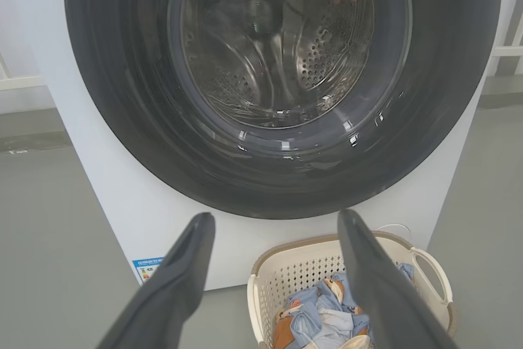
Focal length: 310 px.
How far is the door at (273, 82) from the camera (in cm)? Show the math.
Physical size ≈ 46.0 cm
Opposite edges: (84, 82), (477, 82)
Size in the image = 477 - 84 = 393 px
Distance from the camera = focal length * physical size / size in the image = 310 * 46.0 / 393 = 36.3 cm
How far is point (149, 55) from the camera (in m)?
0.349
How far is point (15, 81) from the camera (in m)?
1.027
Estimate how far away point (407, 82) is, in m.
0.412
